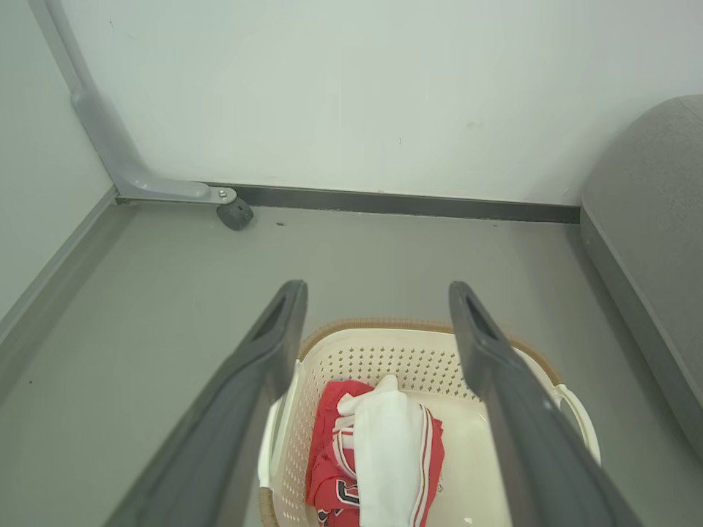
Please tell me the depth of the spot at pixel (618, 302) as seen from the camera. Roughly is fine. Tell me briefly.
From the lens, the spot at pixel (618, 302) is about 0.58 m away.
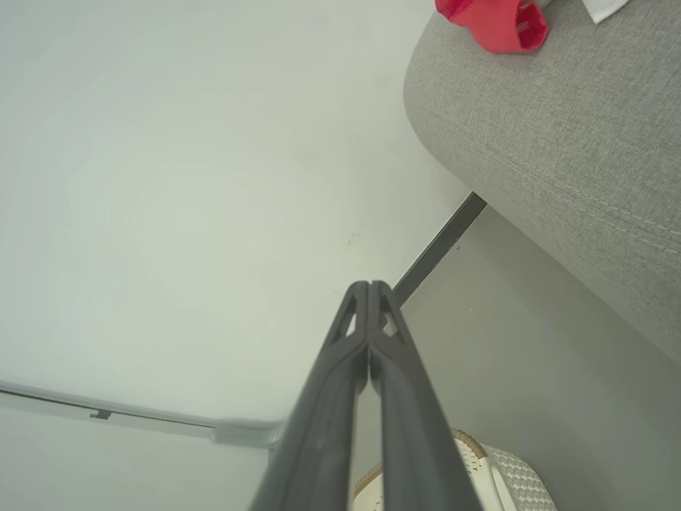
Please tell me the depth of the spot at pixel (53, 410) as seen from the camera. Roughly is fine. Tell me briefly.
From the lens, the spot at pixel (53, 410) is about 0.81 m away.
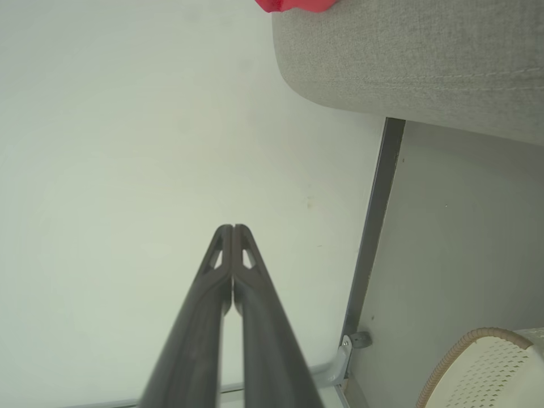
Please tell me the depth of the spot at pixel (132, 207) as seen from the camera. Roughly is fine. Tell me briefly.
From the lens, the spot at pixel (132, 207) is about 0.59 m away.
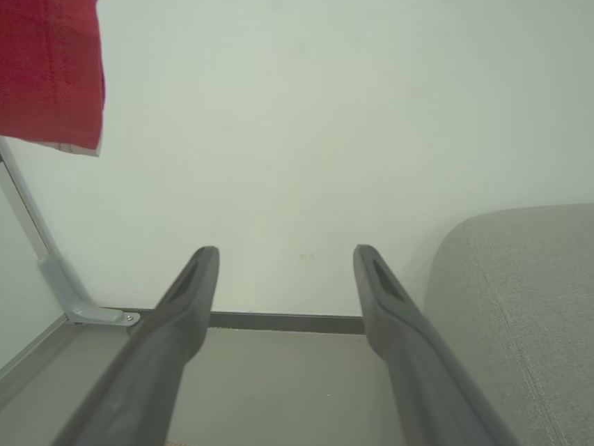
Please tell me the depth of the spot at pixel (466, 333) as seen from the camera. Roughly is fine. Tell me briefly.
From the lens, the spot at pixel (466, 333) is about 0.38 m away.
